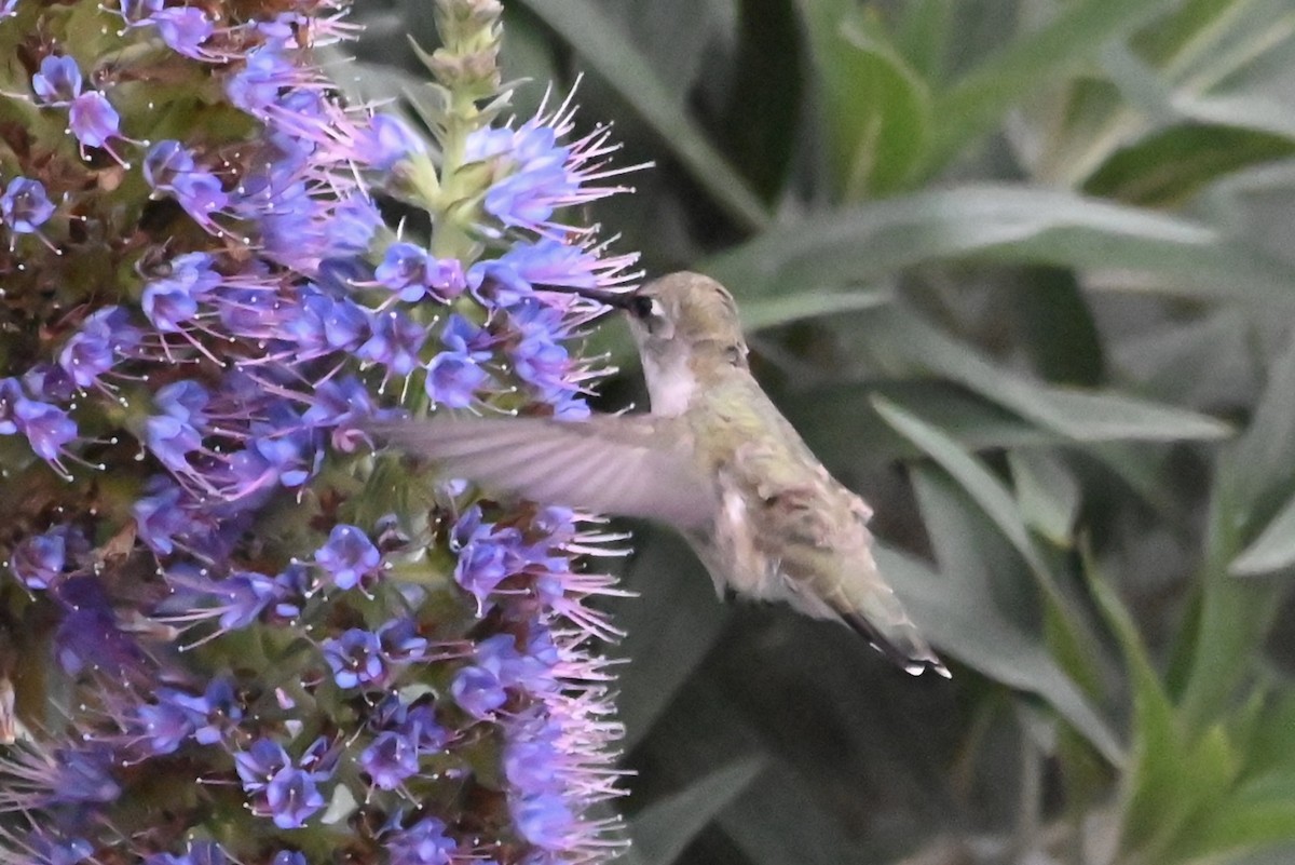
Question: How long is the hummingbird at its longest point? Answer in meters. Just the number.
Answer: 0.100

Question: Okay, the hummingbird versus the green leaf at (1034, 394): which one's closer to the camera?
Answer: hummingbird

